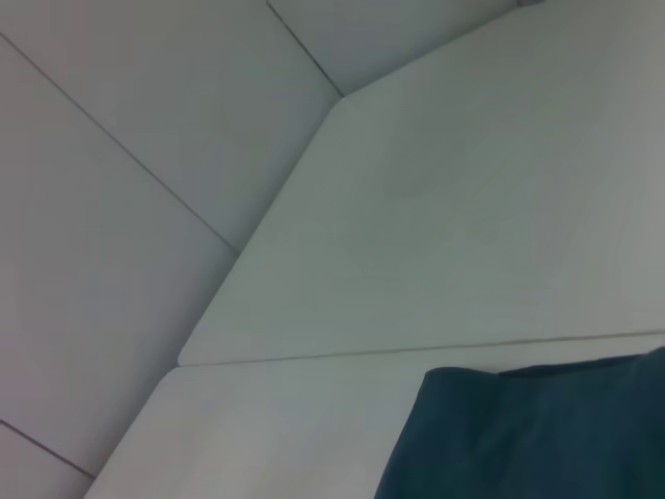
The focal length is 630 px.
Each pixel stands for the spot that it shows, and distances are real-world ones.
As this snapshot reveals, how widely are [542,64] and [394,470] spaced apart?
1.690 feet

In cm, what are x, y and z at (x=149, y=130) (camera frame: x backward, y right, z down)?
(-95.1, -28.5, -18.3)

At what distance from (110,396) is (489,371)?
0.58 m

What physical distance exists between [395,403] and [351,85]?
790 mm

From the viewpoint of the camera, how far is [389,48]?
3.526 ft

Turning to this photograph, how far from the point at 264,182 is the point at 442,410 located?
67.8cm

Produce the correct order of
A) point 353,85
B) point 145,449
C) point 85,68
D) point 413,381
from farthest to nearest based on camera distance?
point 353,85 > point 85,68 > point 145,449 > point 413,381

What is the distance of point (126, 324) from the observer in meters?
0.89

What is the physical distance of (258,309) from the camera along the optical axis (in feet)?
2.70

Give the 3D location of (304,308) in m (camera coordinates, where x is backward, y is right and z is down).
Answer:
(-0.739, -0.040, 0.066)

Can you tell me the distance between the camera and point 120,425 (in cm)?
86.6

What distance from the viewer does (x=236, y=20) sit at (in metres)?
1.07

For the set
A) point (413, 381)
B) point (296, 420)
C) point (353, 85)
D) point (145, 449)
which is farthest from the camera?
point (353, 85)

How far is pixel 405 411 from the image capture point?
0.51 metres

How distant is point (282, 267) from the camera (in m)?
0.86

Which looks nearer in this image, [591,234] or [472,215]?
[591,234]

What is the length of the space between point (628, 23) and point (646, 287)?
0.38 metres

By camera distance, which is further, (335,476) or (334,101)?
(334,101)

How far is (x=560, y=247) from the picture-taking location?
0.52 meters

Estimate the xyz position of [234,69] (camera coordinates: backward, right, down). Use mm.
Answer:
(-1063, -175, -308)

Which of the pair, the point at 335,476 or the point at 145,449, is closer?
the point at 335,476

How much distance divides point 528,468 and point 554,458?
0.02m

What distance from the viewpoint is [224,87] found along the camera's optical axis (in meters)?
1.05
